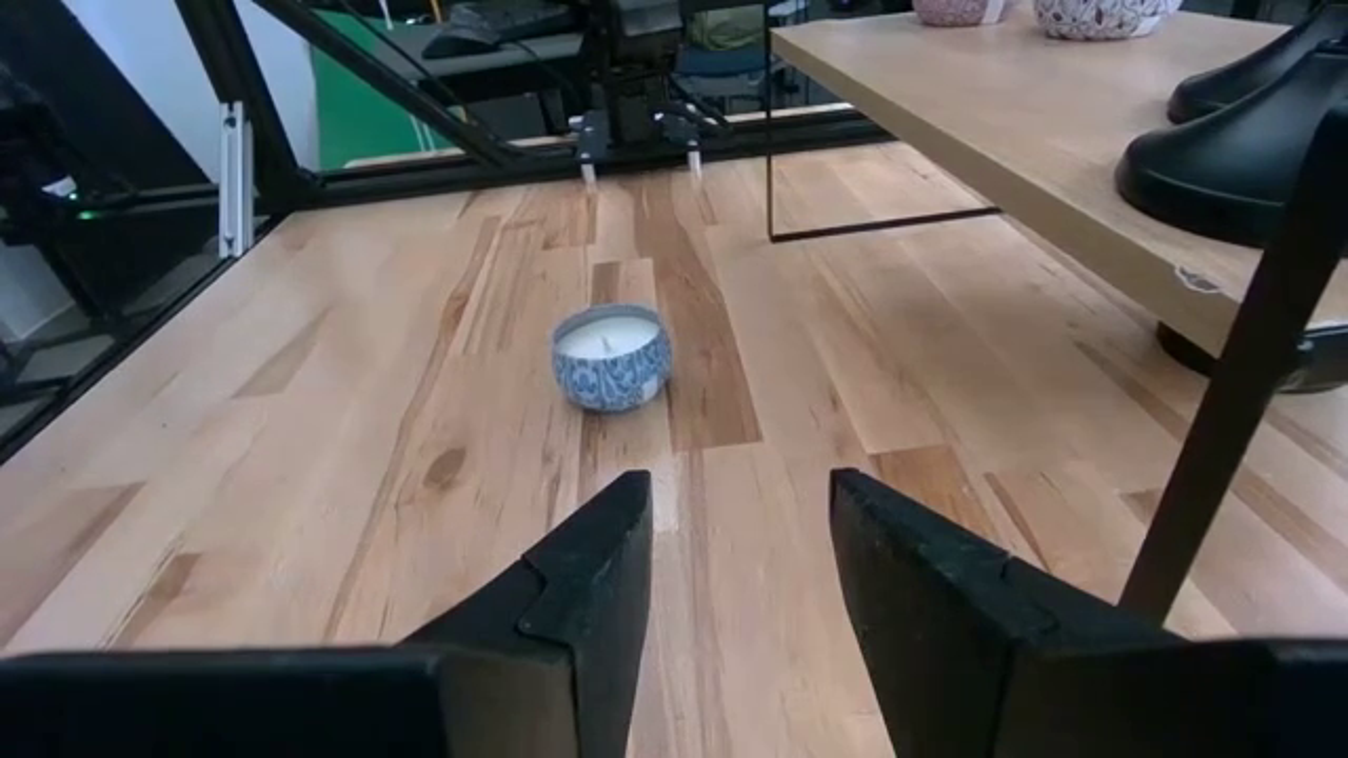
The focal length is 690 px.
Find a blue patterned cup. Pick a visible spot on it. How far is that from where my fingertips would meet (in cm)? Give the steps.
Where the fingertips would meet: pixel (754, 495), depth ≈ 10.9 cm
Blue patterned cup: pixel (611, 344), depth ≈ 36.0 cm
Forward = object depth - fingertip depth = 36.0 - 10.9 = 25.1 cm
Right of the fingertips ≈ -5.1 cm
Down from the fingertips ≈ -3.6 cm
Total distance = √(forward² + right² + down²) = √(25.1² + (-5.1)² + (-3.6)²) = 25.9 cm
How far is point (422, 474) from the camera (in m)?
0.331
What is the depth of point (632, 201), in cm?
62.5
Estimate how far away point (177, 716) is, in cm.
3.6
